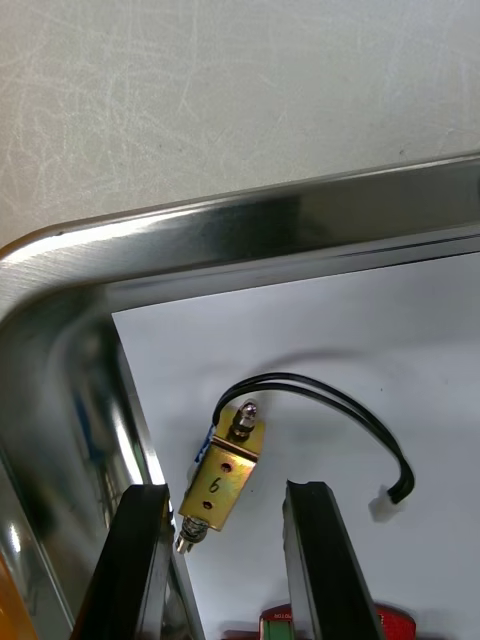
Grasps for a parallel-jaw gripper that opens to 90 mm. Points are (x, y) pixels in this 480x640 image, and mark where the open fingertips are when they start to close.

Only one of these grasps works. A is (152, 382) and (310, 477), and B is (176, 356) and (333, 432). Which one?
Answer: A

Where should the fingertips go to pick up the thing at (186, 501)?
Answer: [[150, 460], [260, 503]]

